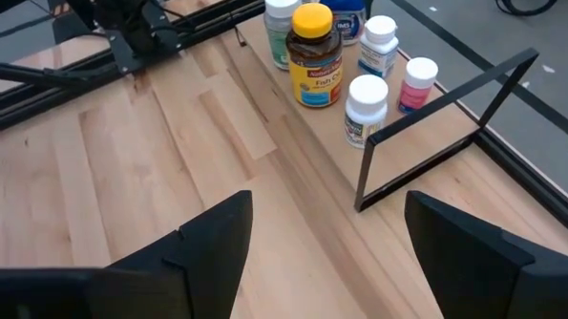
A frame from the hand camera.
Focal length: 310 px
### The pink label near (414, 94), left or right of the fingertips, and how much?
I'd say 13.3 cm right.

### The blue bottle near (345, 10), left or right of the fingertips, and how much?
I'd say 5.2 cm right.

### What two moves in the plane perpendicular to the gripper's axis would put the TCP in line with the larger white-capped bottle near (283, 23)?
Shift 3.9 cm left and 6.8 cm up.

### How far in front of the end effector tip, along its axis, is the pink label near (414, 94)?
About 30.3 cm.

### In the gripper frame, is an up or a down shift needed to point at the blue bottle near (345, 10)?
Move the gripper up.

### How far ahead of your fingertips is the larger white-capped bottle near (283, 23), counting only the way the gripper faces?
Still 36.4 cm.

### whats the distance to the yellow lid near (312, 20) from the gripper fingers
Around 30.2 cm, I'd say.

